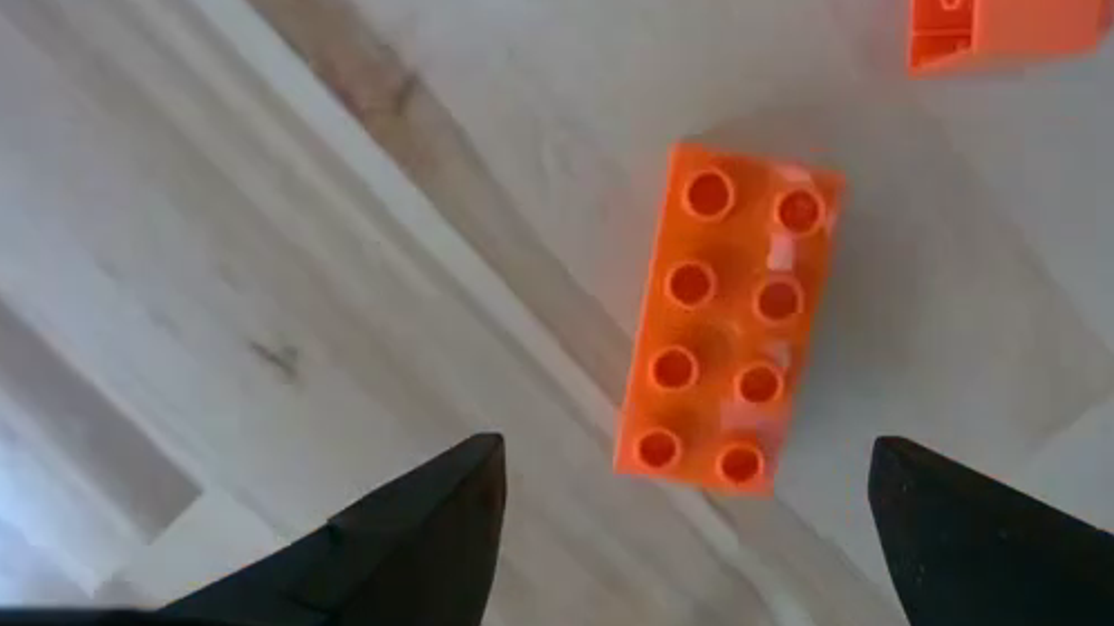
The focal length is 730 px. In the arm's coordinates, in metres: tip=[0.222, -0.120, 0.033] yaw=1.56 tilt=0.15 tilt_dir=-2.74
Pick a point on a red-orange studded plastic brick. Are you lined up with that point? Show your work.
Red-orange studded plastic brick: pixel (725, 320)
Where the gripper would land: (700, 420)
Gap right in the picture: about 0.005 m
Gap up in the picture: about 0.019 m
Picture right, in the arm's axes = (cos(yaw), sin(yaw)) = (cos(1.56), sin(1.56)) = (0.011, 1.000)
Picture up, in the arm's axes = (-sin(yaw), cos(yaw)) = (-1.000, 0.011)
Move = gap right * picture right + gap up * picture up = 0.005 * (0.011, 1.000) + 0.019 * (-1.000, 0.011) = (-0.019, 0.005) m
Target = tip + move = (0.222, -0.120) + (-0.019, 0.005) = (0.203, -0.115) m
Distance to move = sqrt((-0.019)^2 + 0.005^2) = 0.01965 m
Lined up (within 0.02 m)? 0.01965 < 0.02, so yes
